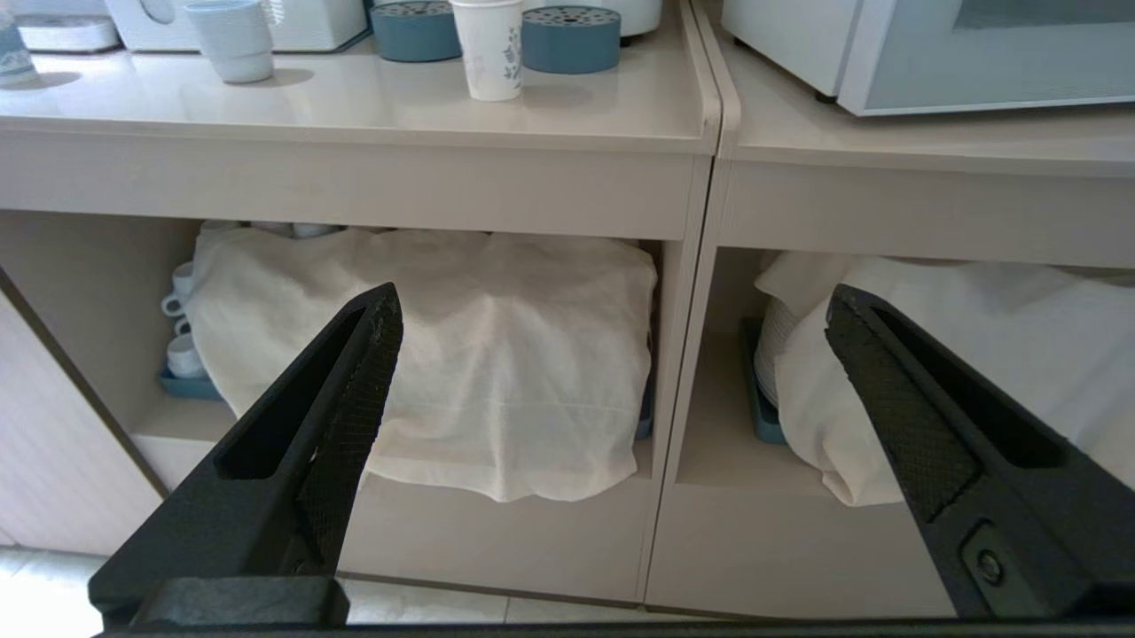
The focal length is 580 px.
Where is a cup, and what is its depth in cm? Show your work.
Position in the image: (242, 38)
Edge pixels: (201, 48), (269, 31)
Size in pixels = √((269 − 201)² + (48 − 31)²) = 70 px
Real size ≈ 7.1 cm
Distance = focal length × real size ÷ size in pixels = 580 × 7.1 ÷ 70 = 58.8 cm
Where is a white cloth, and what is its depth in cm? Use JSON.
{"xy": [514, 404], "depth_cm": 80.6}
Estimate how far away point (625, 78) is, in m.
0.637
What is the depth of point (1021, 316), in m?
0.684
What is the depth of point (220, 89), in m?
0.619
